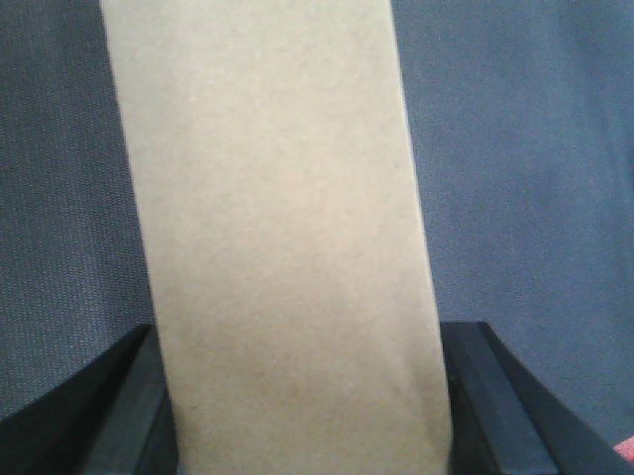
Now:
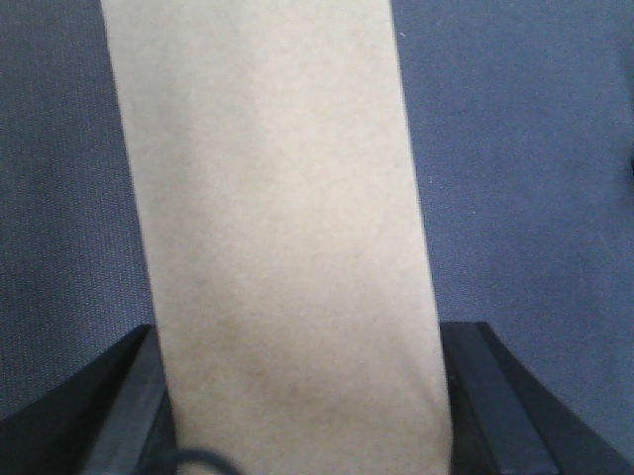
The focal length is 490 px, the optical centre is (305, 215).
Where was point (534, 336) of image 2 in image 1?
[463, 297]
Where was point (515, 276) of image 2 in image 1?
[446, 239]
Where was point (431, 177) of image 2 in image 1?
hidden
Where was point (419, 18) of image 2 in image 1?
out of view
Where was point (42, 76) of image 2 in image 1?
out of view
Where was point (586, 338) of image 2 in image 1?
[511, 298]
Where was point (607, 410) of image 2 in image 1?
[529, 366]
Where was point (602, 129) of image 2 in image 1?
[531, 94]
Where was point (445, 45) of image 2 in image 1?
out of view
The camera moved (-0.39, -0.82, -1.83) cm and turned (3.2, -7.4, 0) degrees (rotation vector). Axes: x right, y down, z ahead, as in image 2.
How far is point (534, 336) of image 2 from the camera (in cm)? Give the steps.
In image 1: (463, 297)
Lens distortion: small
With the camera's turn undone = (463, 297) rotated by (-3.2, 7.4, 0) degrees = (539, 331)
Shift in x = 539 - 534 = 5 px, too small to triangulate
Estimated depth ~ 37.1 cm
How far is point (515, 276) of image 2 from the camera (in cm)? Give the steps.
In image 1: (446, 239)
Lens distortion: small
With the camera's turn undone = (446, 239) rotated by (-3.2, 7.4, 0) degrees = (518, 268)
Shift in y = 268 - 276 = -8 px, too small to triangulate
Estimated depth ~ 37.3 cm
